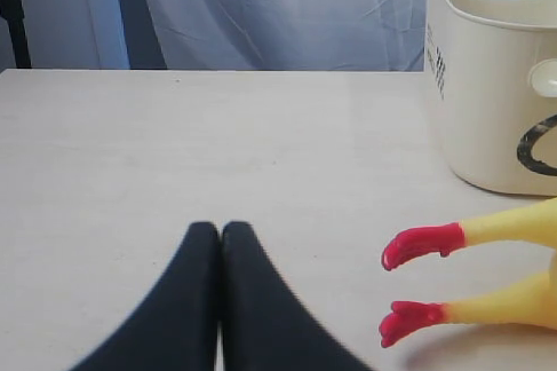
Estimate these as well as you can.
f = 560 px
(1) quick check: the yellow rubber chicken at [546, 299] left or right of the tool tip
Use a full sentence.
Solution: Measured against the claw, the yellow rubber chicken at [546, 299] lies right.
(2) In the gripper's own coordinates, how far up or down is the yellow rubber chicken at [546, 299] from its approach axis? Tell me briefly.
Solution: It's 0.138 m down.
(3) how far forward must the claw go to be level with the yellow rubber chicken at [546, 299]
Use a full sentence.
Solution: Only counting the approach direction, the yellow rubber chicken at [546, 299] is forward of the fingertip plane by 0.159 m.
